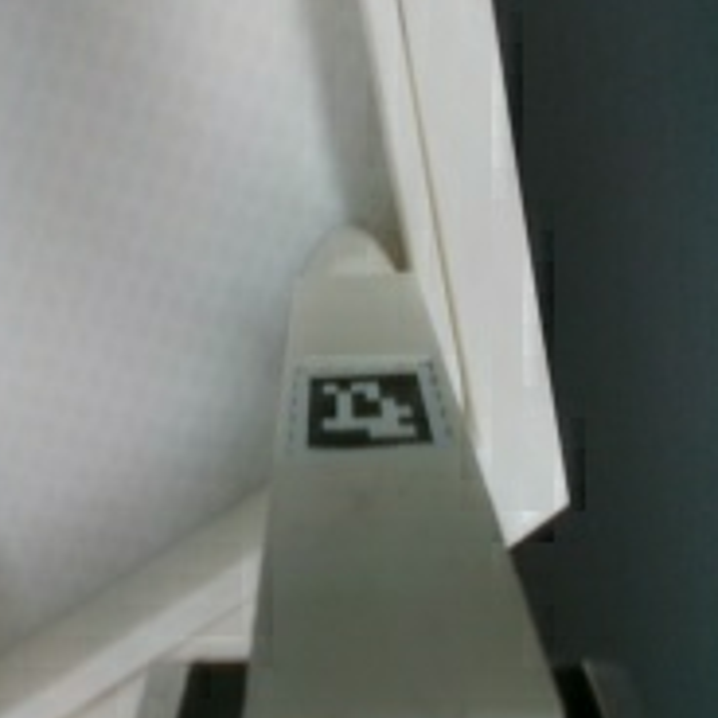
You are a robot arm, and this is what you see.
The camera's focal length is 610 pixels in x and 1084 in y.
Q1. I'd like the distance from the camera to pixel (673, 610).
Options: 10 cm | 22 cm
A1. 22 cm

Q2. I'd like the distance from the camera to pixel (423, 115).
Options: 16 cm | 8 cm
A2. 16 cm

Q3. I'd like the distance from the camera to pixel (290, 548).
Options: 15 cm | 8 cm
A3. 8 cm

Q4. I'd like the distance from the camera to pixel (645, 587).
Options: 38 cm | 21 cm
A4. 21 cm

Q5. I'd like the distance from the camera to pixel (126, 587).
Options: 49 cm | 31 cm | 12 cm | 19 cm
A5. 19 cm

